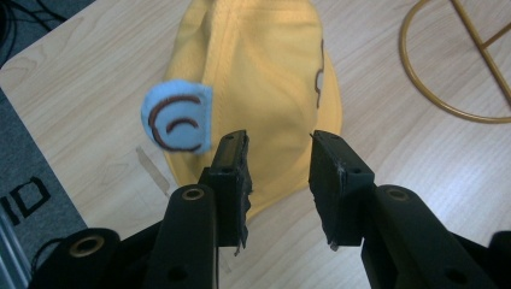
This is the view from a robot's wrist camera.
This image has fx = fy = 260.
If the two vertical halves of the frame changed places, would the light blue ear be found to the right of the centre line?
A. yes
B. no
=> A.
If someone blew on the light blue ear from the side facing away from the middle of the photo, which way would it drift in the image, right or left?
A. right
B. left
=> A.
